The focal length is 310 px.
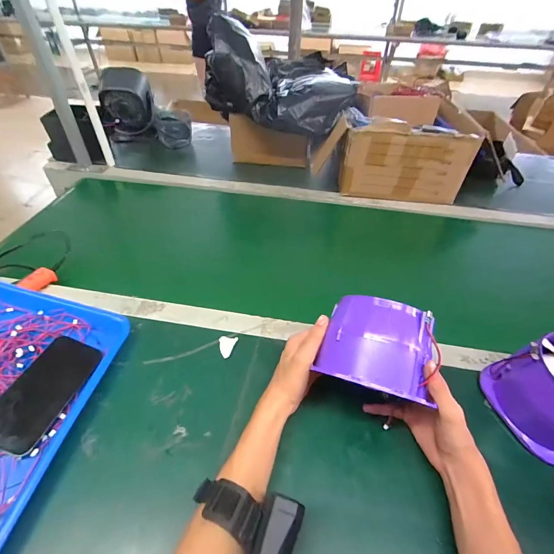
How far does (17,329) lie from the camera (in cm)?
44.1

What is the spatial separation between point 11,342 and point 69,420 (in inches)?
5.91

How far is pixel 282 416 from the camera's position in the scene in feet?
1.20

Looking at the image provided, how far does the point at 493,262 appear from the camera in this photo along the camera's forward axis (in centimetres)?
93.9

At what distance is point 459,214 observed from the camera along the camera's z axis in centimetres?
76.6

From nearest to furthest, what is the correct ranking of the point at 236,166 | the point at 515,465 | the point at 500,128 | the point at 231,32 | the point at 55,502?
1. the point at 55,502
2. the point at 515,465
3. the point at 231,32
4. the point at 236,166
5. the point at 500,128

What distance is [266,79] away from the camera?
0.72m

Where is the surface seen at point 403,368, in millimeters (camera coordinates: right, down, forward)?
(130, 94, 323)

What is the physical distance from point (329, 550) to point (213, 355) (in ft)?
0.88

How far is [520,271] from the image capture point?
0.95 m

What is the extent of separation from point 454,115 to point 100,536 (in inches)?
40.80

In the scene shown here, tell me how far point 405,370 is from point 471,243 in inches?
30.44

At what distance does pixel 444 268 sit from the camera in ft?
3.26

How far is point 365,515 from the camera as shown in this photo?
339mm

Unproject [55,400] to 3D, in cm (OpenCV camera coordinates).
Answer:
(-28.4, 15.8, 40.1)

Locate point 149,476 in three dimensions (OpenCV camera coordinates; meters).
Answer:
(-0.149, 0.232, 0.363)

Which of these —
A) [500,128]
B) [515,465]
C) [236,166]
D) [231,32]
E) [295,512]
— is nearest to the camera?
[295,512]

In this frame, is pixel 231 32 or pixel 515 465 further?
pixel 231 32

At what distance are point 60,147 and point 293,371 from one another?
92.7cm

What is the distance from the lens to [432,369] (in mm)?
323

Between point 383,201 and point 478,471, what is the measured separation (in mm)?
619

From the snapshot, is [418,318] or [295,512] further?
[418,318]

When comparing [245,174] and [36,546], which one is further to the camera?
[245,174]
